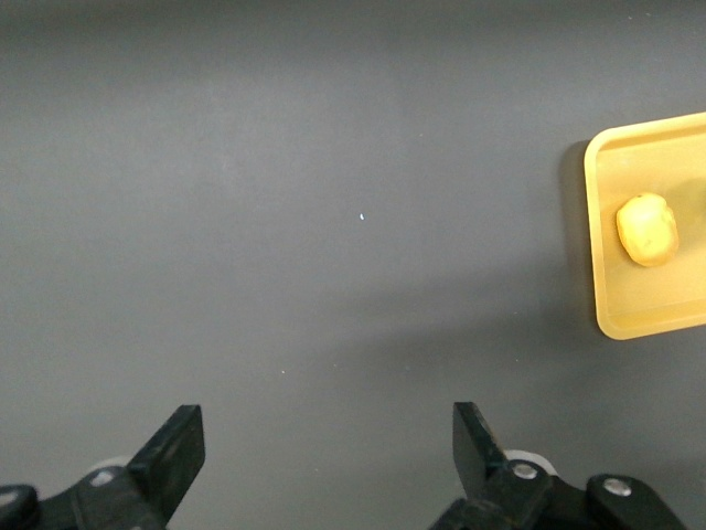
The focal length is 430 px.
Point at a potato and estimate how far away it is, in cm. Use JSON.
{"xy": [648, 232], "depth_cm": 50.6}
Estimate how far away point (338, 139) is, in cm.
50.7
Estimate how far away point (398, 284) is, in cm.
54.3
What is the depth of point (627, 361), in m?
0.58
